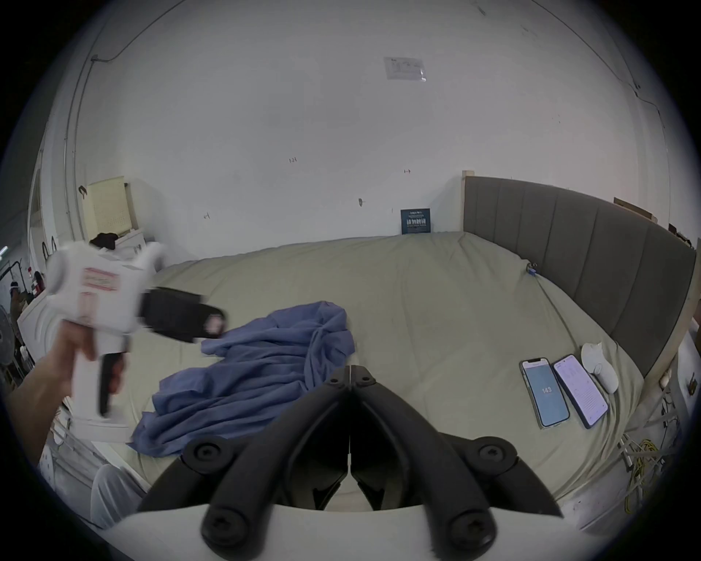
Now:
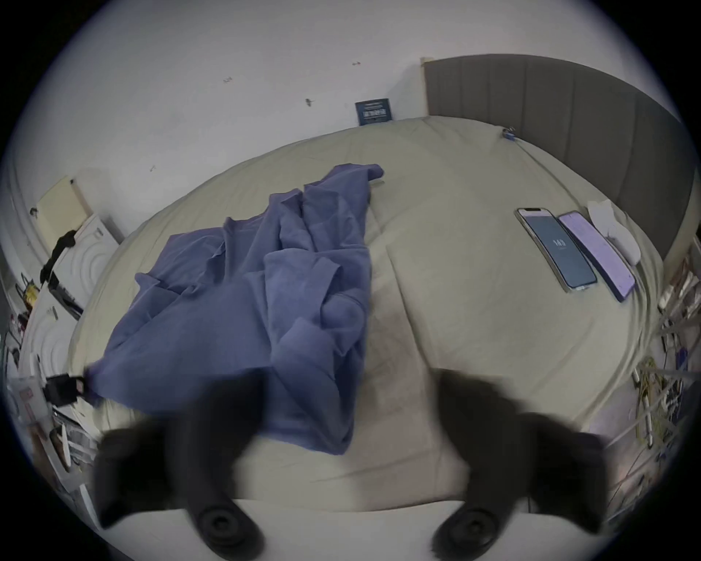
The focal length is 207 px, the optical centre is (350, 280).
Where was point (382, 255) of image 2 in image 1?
[418, 400]
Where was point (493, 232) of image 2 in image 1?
[497, 385]
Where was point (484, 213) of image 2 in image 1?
[494, 367]
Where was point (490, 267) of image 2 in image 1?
[488, 414]
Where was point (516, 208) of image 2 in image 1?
[520, 361]
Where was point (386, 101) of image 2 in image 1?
[427, 211]
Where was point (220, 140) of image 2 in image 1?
[275, 214]
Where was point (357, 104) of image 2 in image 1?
[402, 211]
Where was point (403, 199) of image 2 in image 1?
[438, 349]
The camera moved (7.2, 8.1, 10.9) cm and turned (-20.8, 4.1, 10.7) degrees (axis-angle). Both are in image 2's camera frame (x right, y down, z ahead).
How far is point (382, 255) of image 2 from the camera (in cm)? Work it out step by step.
Match in image 1: (418, 400)
Lens distortion: too large to triangulate
Depth ≈ 22.2 cm
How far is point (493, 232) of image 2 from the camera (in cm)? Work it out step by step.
Match in image 1: (497, 385)
Lens distortion: too large to triangulate
Depth ≈ 21.1 cm
